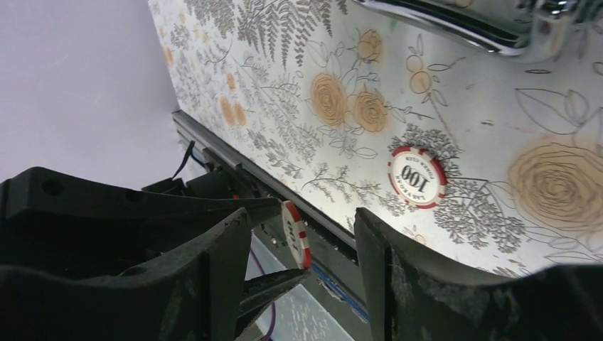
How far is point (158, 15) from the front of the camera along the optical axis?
1.620ft

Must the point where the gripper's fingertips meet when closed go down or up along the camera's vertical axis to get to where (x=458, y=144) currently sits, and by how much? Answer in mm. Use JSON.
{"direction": "up", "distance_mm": 33}

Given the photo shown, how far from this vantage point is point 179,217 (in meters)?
0.155

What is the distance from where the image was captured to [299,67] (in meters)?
0.239

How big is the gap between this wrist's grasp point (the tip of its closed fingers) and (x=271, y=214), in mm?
42

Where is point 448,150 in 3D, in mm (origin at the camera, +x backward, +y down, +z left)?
(-161, -13, -76)

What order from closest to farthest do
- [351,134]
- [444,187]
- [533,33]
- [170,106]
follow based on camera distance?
[533,33]
[444,187]
[351,134]
[170,106]

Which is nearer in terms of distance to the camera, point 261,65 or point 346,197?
point 346,197

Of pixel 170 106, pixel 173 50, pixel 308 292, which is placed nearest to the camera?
pixel 308 292

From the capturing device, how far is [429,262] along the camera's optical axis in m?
0.078

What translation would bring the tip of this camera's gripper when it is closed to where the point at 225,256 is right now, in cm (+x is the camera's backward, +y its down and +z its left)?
(4.9, 0.9, 2.5)

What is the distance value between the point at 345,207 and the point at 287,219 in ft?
0.316

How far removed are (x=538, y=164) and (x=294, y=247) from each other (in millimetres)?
123

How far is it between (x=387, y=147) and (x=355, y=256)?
125 mm

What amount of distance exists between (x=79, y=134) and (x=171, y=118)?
0.587 ft

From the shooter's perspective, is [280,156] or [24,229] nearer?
[24,229]

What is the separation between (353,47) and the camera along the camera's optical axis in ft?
0.614

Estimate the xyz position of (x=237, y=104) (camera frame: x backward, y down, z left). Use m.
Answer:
(-0.367, -0.083, 0.079)

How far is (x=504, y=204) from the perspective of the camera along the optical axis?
0.147 meters

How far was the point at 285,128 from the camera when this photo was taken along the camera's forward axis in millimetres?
295

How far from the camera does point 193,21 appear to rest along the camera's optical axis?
1.249ft

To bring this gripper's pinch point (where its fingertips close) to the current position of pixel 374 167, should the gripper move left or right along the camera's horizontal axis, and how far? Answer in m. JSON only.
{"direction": "right", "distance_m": 0.049}

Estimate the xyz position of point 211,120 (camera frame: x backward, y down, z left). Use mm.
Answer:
(-476, -83, 144)

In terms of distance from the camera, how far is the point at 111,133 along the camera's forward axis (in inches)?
25.38

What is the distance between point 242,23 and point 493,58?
0.746 feet

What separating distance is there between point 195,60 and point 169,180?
0.174m

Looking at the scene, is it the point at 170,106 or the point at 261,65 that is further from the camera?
the point at 170,106
